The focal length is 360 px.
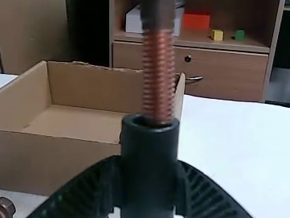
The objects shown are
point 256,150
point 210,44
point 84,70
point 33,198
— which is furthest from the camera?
point 210,44

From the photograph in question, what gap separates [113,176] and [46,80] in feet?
0.995

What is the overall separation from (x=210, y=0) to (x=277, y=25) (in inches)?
14.20

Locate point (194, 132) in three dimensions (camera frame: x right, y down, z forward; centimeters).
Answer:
(5.3, 2.5, 38.1)

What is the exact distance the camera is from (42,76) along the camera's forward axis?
0.396 m

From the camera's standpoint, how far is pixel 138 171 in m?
0.120

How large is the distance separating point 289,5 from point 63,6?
0.952 meters

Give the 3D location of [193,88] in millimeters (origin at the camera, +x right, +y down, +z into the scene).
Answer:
(162, -70, 1213)

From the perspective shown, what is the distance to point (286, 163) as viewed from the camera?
33.1cm

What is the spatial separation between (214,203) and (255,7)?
135.3cm

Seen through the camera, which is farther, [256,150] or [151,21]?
[256,150]

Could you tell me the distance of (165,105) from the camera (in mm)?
118

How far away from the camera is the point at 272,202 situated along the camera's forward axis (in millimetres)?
279

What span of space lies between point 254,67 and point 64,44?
2.961 feet

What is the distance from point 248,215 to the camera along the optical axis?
3.91 inches

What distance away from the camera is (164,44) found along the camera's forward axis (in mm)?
117

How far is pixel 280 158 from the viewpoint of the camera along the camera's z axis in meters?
0.339

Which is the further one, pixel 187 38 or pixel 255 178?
pixel 187 38

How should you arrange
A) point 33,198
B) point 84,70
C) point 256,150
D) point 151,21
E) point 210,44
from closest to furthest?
point 151,21
point 33,198
point 256,150
point 84,70
point 210,44

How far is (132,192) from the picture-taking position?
123mm

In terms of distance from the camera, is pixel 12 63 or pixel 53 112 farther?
pixel 12 63

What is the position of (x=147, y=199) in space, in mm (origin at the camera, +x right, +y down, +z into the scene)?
(1, 30, 122)

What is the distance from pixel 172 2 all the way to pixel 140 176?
0.058 m
